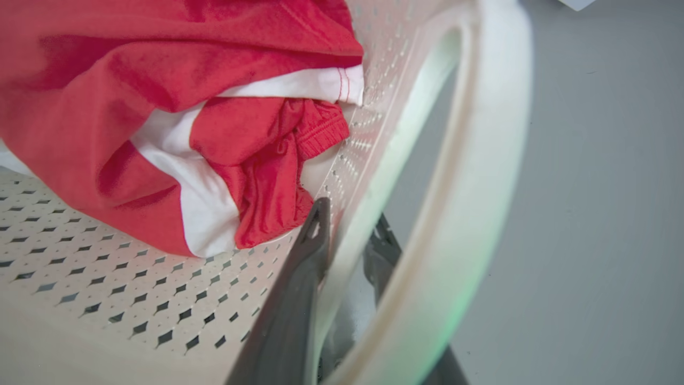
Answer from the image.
Q: Which is closer: the spot at pixel <253, 43>, the spot at pixel <139, 247>? Reply in plain English.
A: When the spot at pixel <253, 43> and the spot at pixel <139, 247> are compared by distance to the camera, the closer is the spot at pixel <253, 43>.
Q: Quick one: depth of the spot at pixel <125, 179>? Reply in plain English.
A: The camera is separated from the spot at pixel <125, 179> by 14.9cm.
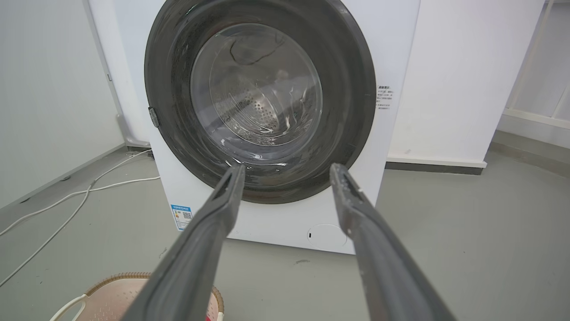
Q: Which is closer: the spot at pixel <387, 199>, the spot at pixel <106, 298>? Reply in plain English.
A: When the spot at pixel <387, 199> and the spot at pixel <106, 298> are compared by distance to the camera, the closer is the spot at pixel <106, 298>.
Q: Quick one: depth of the spot at pixel <213, 91>? Reply in plain English.
A: The camera is separated from the spot at pixel <213, 91> by 50.4cm.
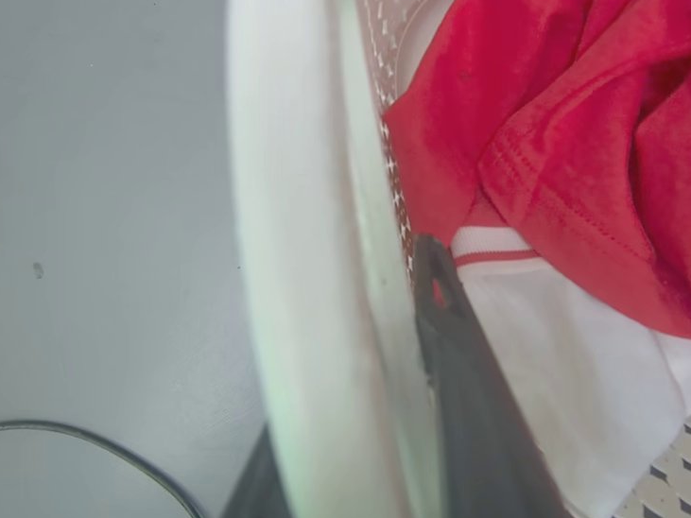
Q: Quick one: depth of the spot at pixel <114, 363>? Reply in plain English.
A: The camera is separated from the spot at pixel <114, 363> by 42.8cm.
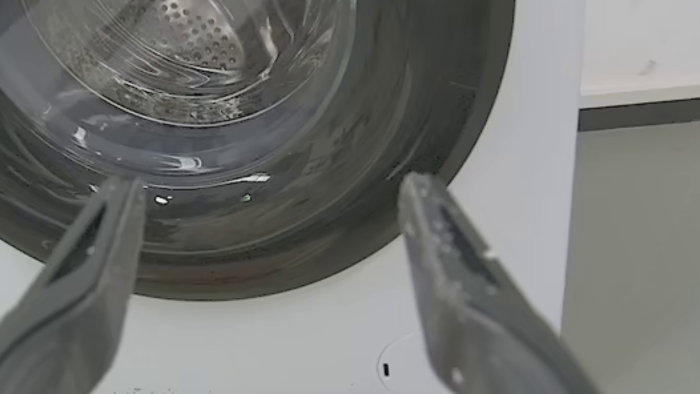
Q: Quick one: depth of the spot at pixel <395, 133>? Reply in plain English.
A: The camera is separated from the spot at pixel <395, 133> by 46.7cm.
